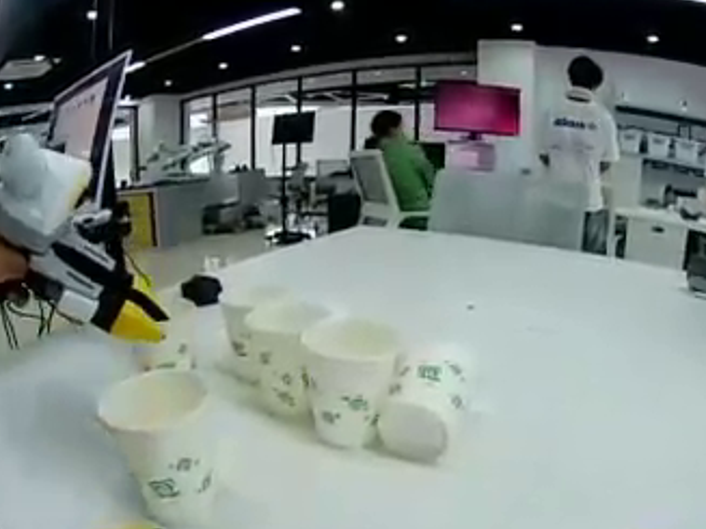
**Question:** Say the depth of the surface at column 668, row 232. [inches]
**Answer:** about 89.5in

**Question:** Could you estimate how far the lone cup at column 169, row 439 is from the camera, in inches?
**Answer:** about 8.9in

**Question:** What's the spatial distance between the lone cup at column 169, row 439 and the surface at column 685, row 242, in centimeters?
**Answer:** about 291.2cm

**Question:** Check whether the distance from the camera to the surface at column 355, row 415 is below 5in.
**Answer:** no

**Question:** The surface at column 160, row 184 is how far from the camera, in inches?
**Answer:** about 193.2in

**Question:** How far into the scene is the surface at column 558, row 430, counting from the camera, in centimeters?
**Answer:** about 34.4cm

